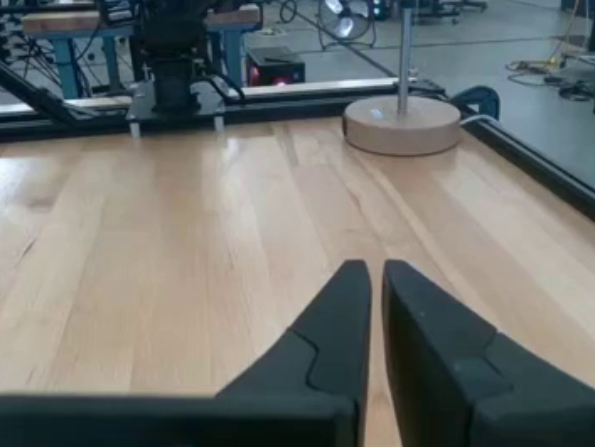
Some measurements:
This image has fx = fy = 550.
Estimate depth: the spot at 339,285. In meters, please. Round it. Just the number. 0.09
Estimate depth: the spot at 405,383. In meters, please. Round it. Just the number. 0.09
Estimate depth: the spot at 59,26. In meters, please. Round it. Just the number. 2.10
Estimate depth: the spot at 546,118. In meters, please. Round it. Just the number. 3.44
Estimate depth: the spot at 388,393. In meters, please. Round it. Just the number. 0.30
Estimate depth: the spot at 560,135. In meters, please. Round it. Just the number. 3.17
